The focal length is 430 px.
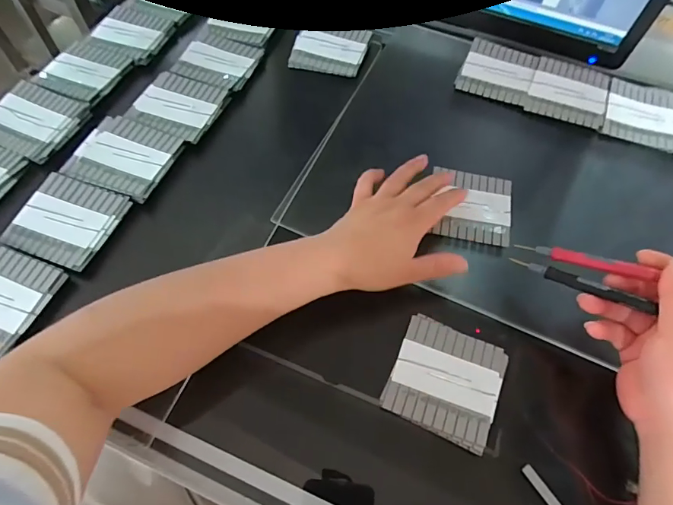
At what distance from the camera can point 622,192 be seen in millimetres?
446

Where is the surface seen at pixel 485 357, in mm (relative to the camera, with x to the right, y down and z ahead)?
(117, 82, 338)

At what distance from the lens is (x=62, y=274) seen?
35.0cm

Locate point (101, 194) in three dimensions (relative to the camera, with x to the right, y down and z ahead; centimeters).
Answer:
(-20.9, -5.2, 38.4)

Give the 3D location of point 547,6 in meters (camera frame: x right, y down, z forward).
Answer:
(0.228, -0.267, 0.467)

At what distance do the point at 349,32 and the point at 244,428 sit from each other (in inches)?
30.31

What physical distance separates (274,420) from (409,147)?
68.6 cm

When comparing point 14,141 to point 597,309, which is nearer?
point 597,309

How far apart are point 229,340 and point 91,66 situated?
357 millimetres

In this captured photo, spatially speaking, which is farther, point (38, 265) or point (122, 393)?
point (38, 265)

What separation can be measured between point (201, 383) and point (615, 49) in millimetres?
796

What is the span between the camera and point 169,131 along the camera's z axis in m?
0.426

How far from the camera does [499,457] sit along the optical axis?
0.862m

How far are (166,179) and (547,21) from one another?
44.7 centimetres

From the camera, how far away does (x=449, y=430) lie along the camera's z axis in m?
0.310

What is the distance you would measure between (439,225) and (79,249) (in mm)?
309

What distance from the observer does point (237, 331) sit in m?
0.315

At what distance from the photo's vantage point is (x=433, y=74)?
0.481 metres

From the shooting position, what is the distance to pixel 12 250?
13.80 inches

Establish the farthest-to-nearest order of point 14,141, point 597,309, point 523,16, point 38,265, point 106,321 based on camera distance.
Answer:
point 523,16, point 14,141, point 38,265, point 597,309, point 106,321

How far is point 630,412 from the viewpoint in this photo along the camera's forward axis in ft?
0.950

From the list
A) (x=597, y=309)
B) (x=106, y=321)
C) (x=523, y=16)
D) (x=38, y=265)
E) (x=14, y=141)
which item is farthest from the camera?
(x=523, y=16)

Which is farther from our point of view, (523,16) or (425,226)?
(523,16)
